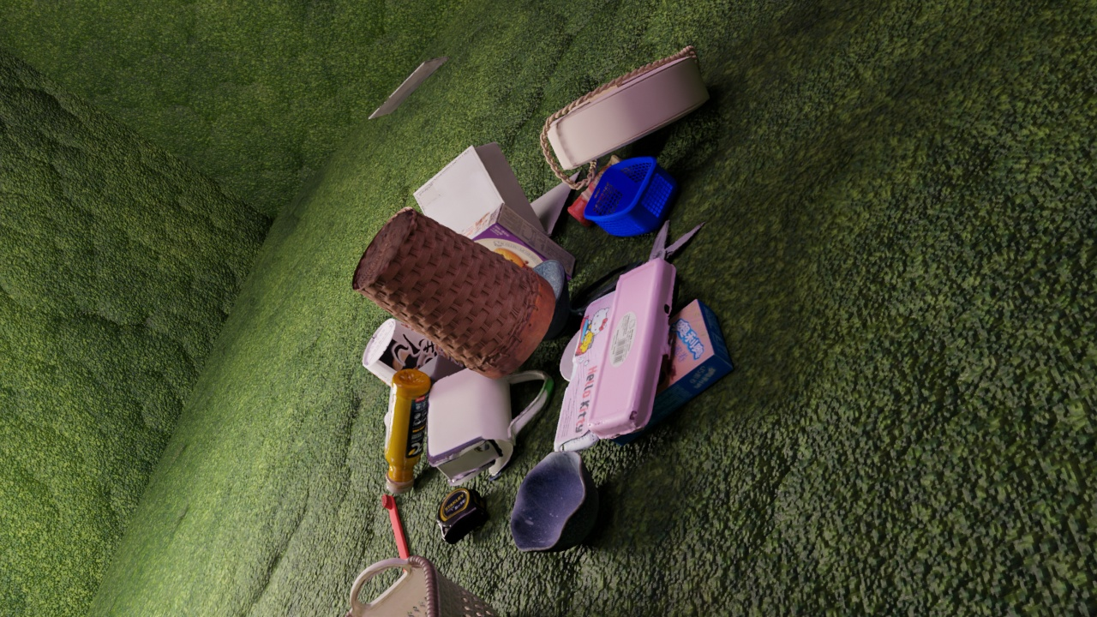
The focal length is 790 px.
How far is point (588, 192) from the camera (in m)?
1.111
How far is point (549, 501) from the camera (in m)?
0.778
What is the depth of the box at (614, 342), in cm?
83.5
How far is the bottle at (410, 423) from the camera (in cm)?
110.5
